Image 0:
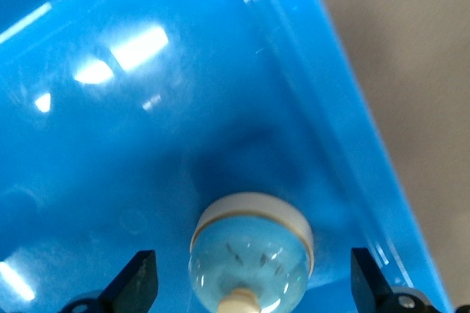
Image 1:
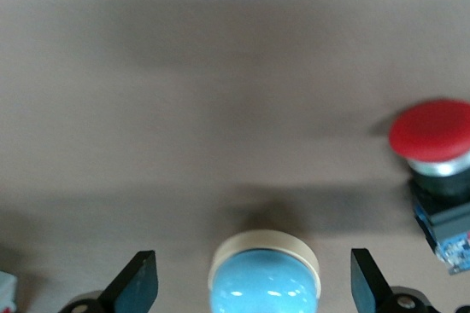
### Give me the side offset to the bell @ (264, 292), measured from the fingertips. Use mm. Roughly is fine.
5 right

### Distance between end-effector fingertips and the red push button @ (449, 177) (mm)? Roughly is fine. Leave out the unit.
97

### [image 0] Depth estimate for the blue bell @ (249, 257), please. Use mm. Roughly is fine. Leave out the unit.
145

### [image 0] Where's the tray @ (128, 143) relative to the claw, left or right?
left

